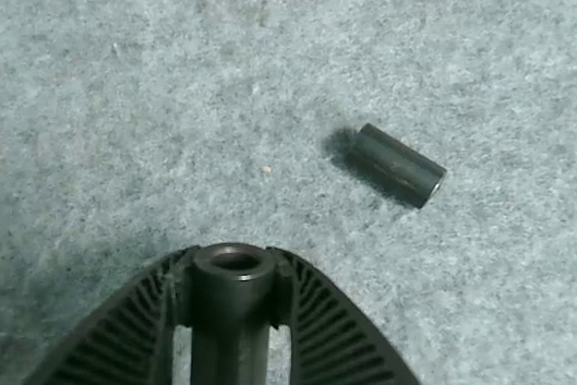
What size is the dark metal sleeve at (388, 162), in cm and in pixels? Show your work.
Real size ≈ 3.3 cm
Opposite edges: (354, 142), (434, 190)
Size in pixels = √((434 − 354)² + (190 − 142)²) = 93 px
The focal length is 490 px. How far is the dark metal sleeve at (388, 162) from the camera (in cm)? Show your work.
Depth = focal length × real size ÷ size in pixels = 490 × 3.3 ÷ 93 = 17.4 cm
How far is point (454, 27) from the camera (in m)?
0.215
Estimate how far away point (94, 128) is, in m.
0.197
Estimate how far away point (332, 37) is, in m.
0.213
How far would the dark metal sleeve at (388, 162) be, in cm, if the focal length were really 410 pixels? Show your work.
Depth = focal length × real size ÷ size in pixels = 410 × 3.3 ÷ 93 = 14.5 cm
